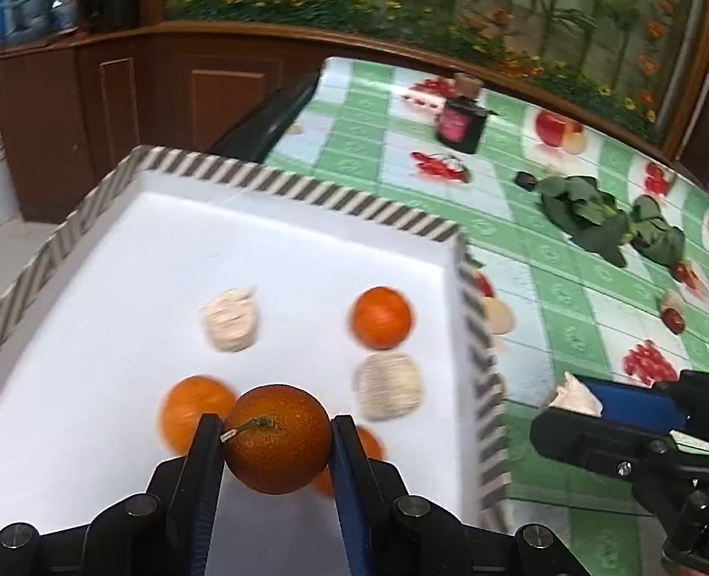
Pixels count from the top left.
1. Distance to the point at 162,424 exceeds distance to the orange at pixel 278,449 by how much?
~38 mm.
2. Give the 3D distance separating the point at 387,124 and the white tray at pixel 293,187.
~288 mm.
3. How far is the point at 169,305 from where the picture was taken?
~205 mm.
